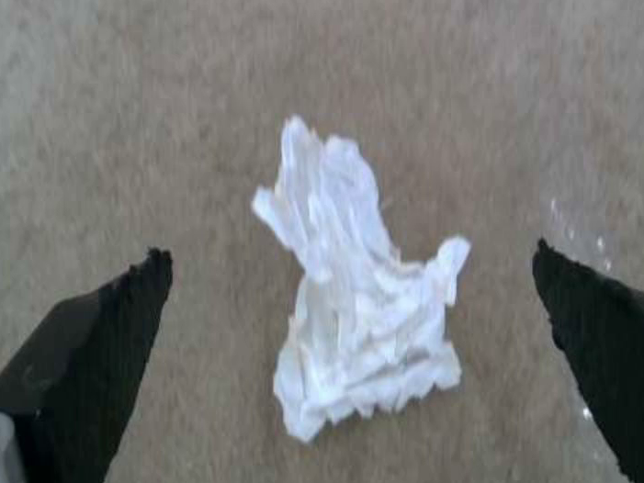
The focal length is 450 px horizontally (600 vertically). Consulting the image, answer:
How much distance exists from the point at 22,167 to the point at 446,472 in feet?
0.791

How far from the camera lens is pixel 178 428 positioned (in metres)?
0.198

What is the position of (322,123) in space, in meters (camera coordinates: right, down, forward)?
(0.000, -0.049, 0.253)

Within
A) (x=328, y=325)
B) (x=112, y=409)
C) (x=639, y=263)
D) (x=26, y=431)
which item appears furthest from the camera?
(x=639, y=263)

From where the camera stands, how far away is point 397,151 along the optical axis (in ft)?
0.821

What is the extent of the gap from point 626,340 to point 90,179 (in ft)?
0.775

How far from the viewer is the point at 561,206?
245mm

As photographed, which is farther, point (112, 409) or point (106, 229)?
point (106, 229)

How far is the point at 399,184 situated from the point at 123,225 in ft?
0.473

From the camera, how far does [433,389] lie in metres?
0.209

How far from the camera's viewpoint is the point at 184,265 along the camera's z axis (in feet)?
0.730

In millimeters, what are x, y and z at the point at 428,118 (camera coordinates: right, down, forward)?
(61, -52, 259)

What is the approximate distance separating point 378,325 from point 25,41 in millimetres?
236

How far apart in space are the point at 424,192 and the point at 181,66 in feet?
0.486

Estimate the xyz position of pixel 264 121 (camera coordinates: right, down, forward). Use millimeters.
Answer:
(-32, -50, 252)

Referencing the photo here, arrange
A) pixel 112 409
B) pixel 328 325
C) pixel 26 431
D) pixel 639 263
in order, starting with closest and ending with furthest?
pixel 26 431
pixel 112 409
pixel 328 325
pixel 639 263

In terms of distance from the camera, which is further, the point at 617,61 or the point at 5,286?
the point at 617,61

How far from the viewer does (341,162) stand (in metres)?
0.236

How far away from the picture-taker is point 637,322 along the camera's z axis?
0.291 feet

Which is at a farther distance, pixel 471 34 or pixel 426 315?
pixel 471 34

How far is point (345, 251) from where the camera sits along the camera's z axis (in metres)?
0.207

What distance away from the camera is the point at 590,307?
0.336 feet

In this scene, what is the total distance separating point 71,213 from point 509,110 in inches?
9.59
